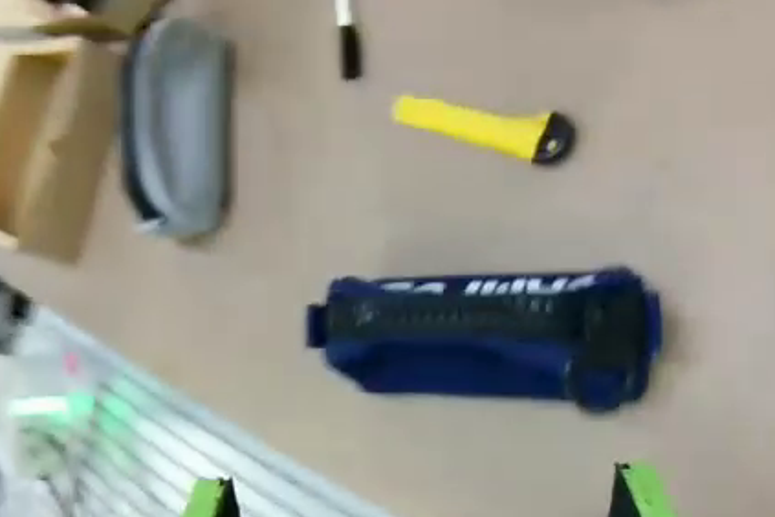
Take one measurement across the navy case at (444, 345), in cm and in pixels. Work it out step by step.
Real size ~ 20.5 cm
Opposite edges: (322, 351), (662, 337)
Size in the image = sqrt((662 - 322)**2 + (351 - 337)**2) = 340 px
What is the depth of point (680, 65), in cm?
39.3
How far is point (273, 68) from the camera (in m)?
0.583
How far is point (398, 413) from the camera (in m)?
0.476
